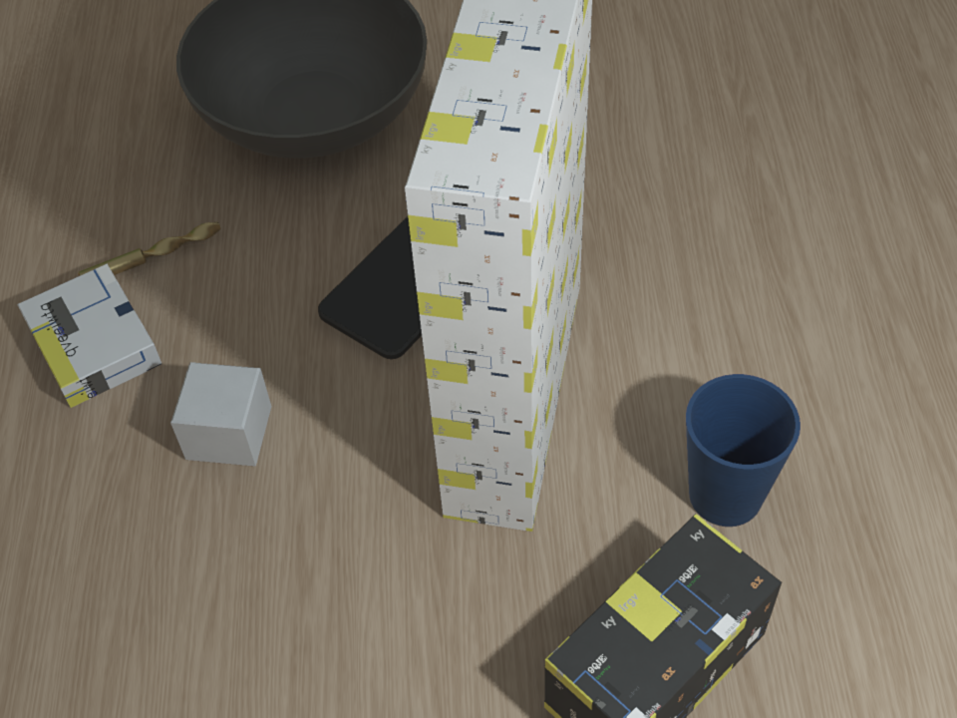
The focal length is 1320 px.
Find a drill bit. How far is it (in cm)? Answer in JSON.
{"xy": [157, 249], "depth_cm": 100.0}
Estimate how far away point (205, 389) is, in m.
0.873
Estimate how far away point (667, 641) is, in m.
0.732
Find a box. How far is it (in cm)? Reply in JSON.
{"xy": [90, 335], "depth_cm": 93.3}
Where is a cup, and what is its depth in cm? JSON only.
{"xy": [737, 436], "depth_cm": 85.4}
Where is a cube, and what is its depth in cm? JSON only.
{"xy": [221, 414], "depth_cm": 86.1}
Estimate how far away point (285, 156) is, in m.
1.018
